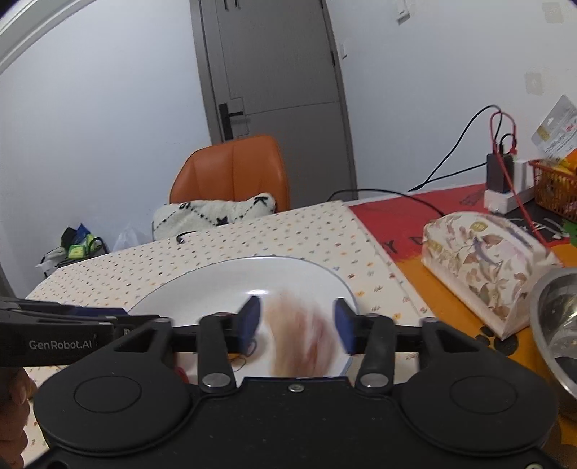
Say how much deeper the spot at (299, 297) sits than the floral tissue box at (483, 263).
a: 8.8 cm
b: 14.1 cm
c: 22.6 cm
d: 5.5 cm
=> d: 5.5 cm
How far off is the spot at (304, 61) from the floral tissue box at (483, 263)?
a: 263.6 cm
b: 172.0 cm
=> b: 172.0 cm
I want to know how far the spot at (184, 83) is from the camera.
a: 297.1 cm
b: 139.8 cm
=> b: 139.8 cm
